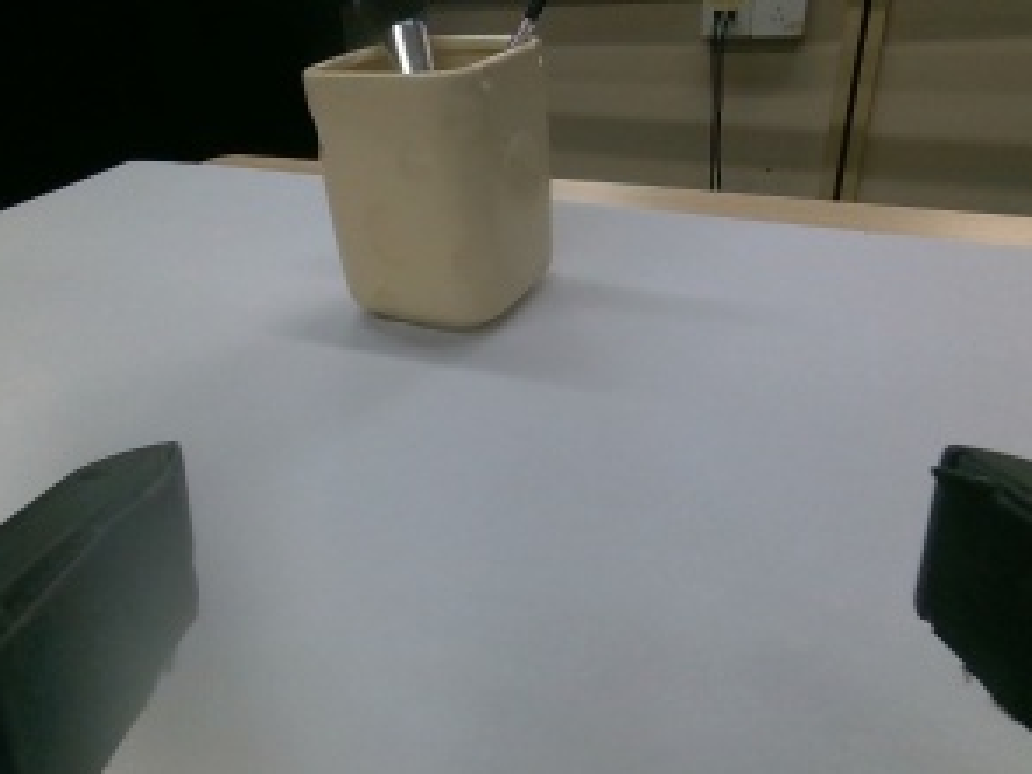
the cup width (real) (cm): 10
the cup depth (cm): 29
